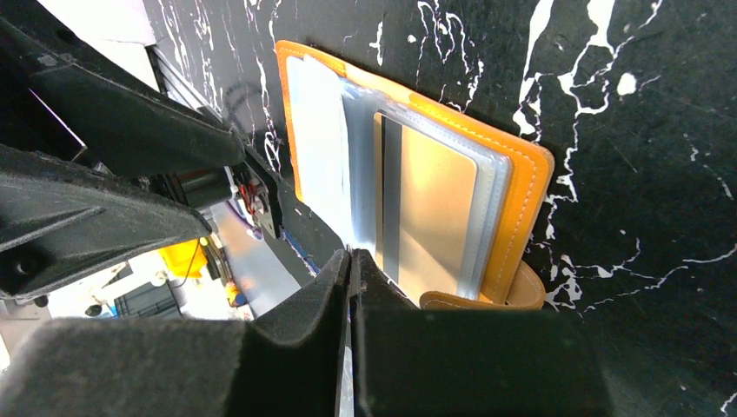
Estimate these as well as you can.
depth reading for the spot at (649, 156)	8.6cm
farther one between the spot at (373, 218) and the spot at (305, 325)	the spot at (373, 218)
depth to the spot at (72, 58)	14.5cm
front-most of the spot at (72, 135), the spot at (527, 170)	the spot at (527, 170)
